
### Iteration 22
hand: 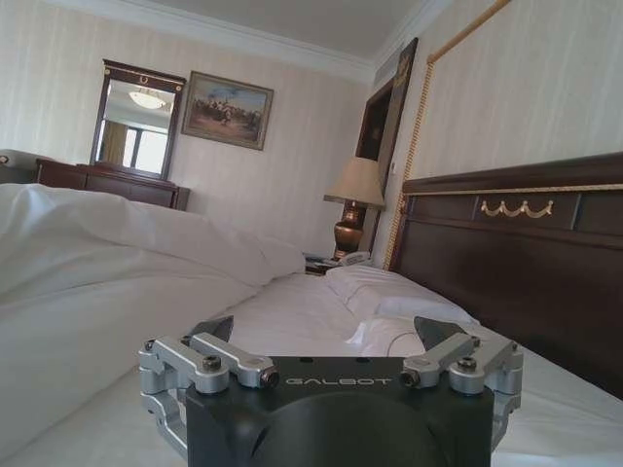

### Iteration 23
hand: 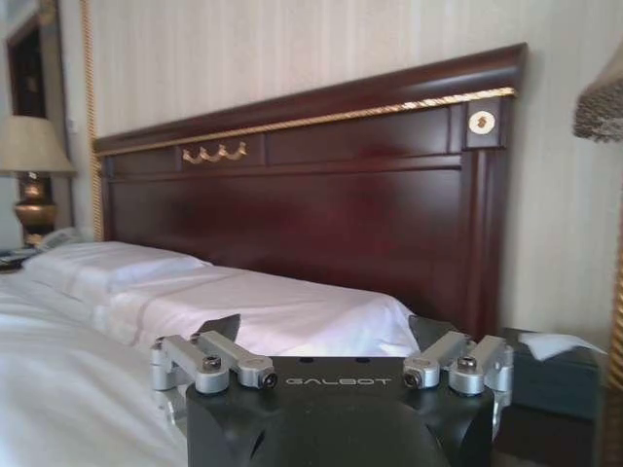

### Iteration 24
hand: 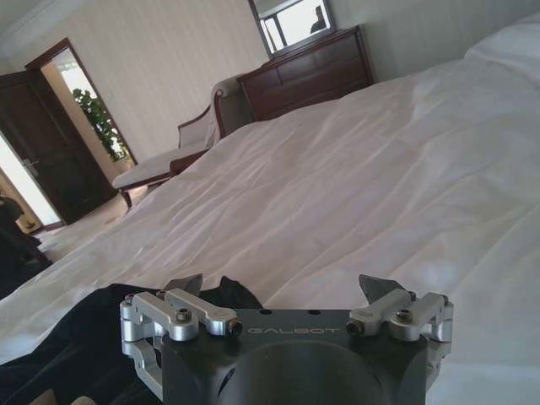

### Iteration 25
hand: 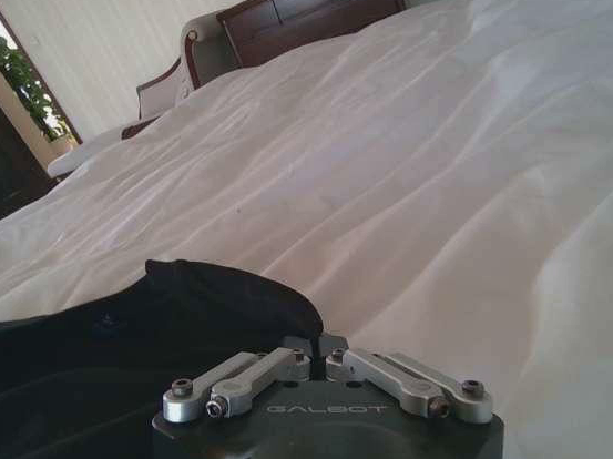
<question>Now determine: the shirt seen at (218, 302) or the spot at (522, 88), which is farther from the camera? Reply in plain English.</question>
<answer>It would be the spot at (522, 88).</answer>
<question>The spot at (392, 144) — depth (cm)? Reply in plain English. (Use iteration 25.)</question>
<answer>The camera is 43 centimeters from the spot at (392, 144).</answer>
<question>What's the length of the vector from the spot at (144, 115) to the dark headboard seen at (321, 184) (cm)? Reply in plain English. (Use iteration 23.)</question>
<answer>Roughly 109 centimeters.</answer>
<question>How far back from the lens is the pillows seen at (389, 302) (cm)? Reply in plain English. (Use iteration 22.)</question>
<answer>About 128 centimeters.</answer>
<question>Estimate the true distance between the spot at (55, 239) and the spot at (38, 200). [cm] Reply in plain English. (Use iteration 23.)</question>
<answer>Around 32 centimeters.</answer>
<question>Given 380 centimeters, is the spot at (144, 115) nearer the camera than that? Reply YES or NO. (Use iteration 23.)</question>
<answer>YES</answer>
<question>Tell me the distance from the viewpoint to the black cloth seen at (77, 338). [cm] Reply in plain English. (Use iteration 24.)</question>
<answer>The camera is 44 centimeters from the black cloth seen at (77, 338).</answer>
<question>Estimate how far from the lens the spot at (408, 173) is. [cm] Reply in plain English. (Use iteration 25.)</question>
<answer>Looks like 37 centimeters.</answer>
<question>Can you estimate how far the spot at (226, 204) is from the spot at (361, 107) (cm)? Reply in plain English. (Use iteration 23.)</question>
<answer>I get 61 centimeters.</answer>
